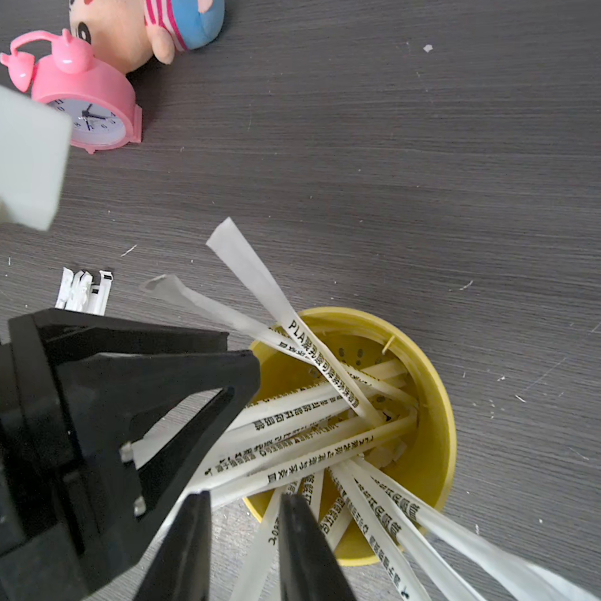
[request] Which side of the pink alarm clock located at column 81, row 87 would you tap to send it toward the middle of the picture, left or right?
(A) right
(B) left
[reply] (B) left
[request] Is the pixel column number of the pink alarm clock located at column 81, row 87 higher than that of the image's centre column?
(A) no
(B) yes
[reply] (A) no
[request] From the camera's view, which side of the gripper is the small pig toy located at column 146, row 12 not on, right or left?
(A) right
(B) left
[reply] (A) right
